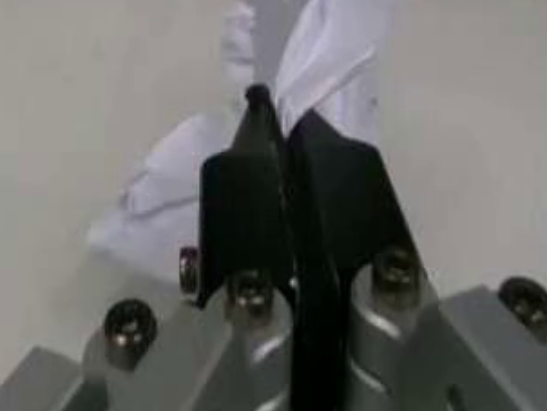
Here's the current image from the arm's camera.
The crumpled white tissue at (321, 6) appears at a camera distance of 158 mm.
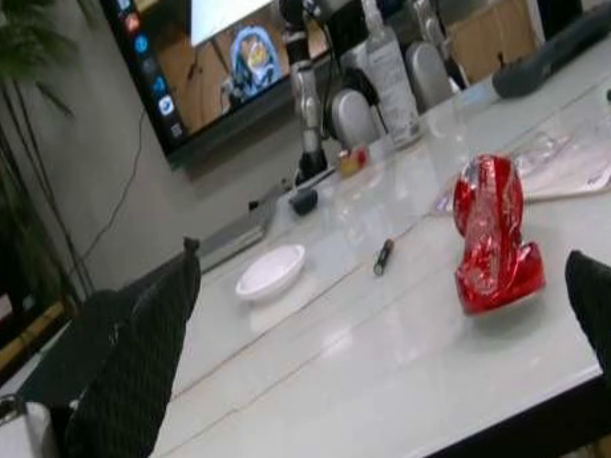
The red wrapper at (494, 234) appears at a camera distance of 286 mm.
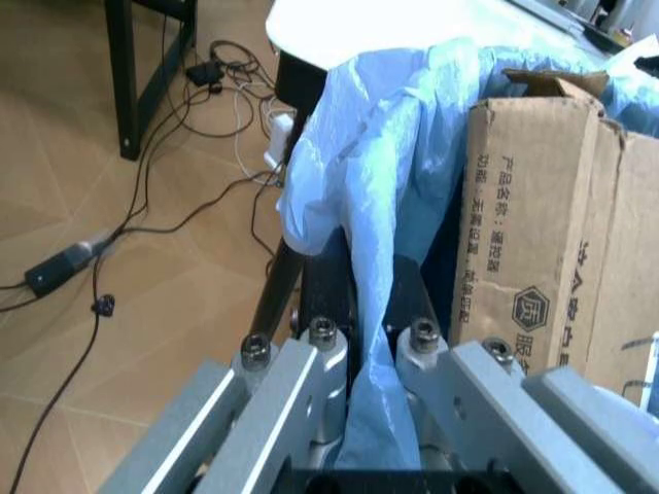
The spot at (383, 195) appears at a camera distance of 110 mm.
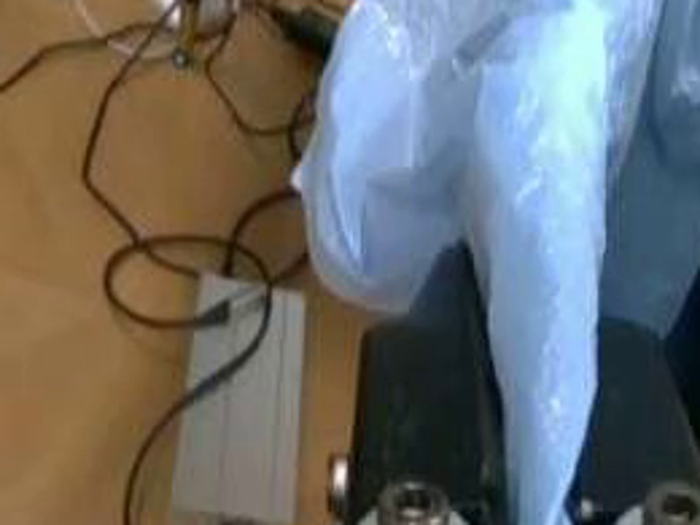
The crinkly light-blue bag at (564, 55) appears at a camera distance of 107 mm.
